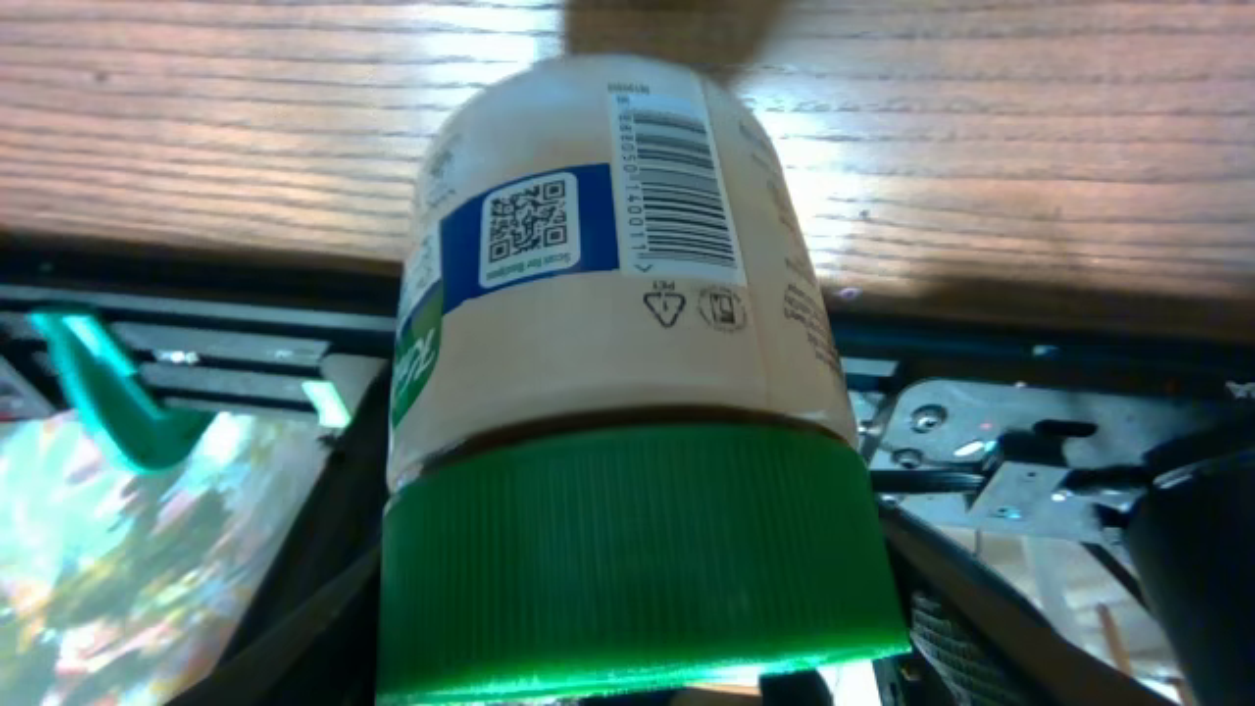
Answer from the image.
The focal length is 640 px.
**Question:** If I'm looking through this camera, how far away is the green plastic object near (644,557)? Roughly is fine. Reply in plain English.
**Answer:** That's 0.06 m.

